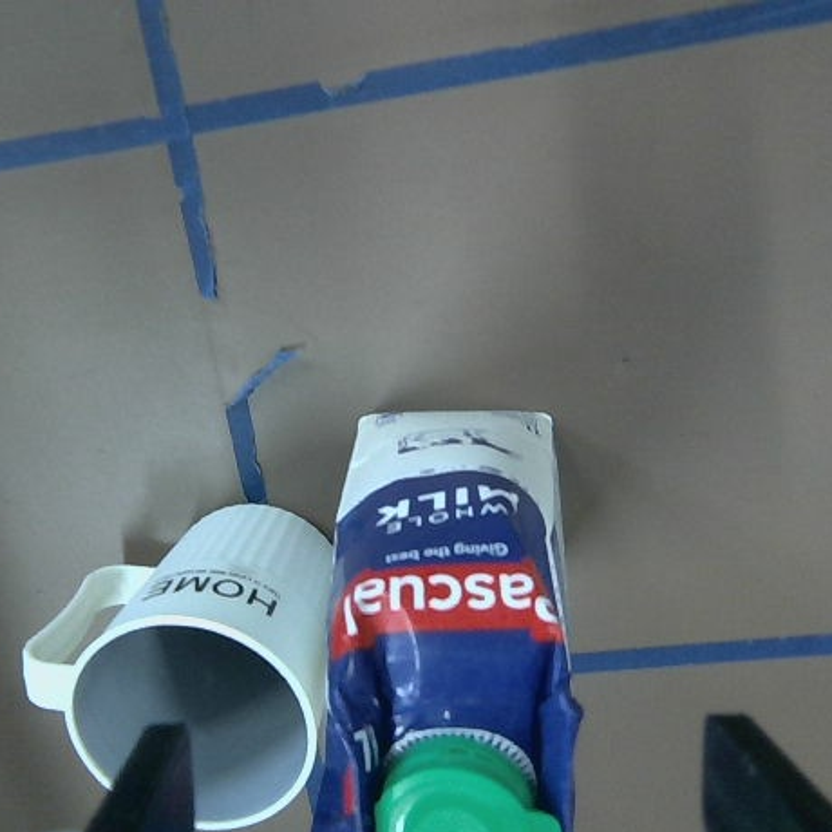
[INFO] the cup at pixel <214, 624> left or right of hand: Left
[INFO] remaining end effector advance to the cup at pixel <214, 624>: 123 mm
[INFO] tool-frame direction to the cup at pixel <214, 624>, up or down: Down
